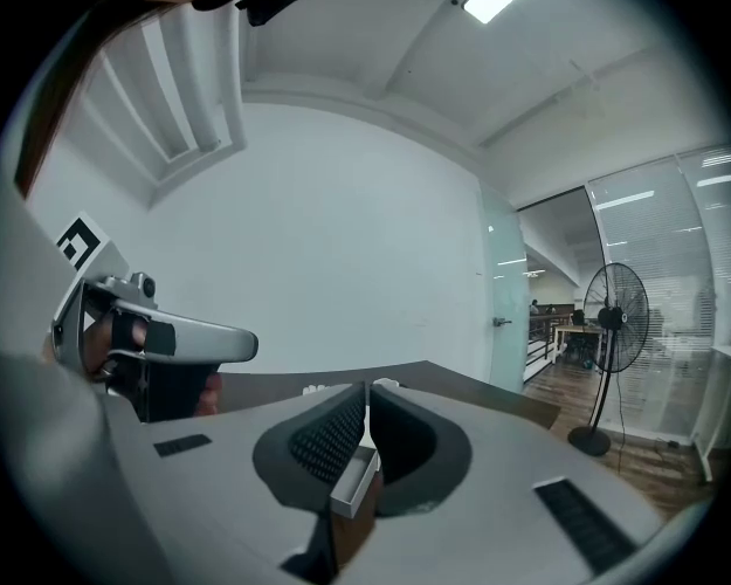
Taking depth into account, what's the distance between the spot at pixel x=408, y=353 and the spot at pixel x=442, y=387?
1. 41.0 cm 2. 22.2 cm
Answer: 1
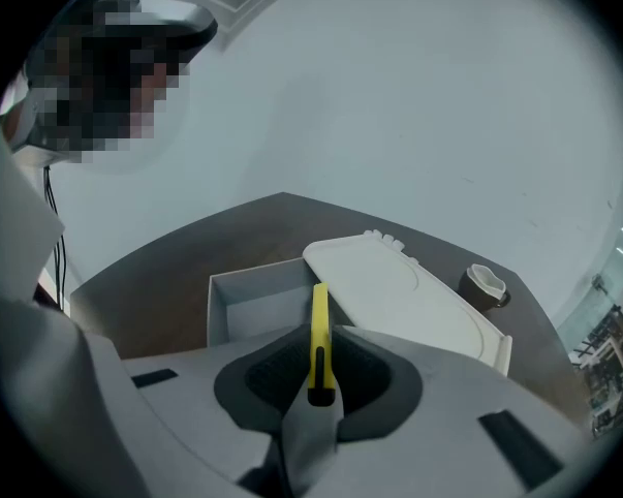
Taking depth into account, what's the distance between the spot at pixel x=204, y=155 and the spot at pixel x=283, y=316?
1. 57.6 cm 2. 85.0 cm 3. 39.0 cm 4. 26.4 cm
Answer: 2
